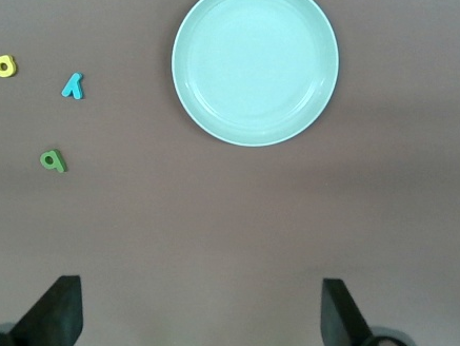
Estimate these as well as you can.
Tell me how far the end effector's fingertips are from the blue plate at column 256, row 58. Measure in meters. 0.376 meters.
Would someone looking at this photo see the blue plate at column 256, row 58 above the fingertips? Yes.
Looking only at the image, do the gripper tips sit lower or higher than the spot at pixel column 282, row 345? Higher.
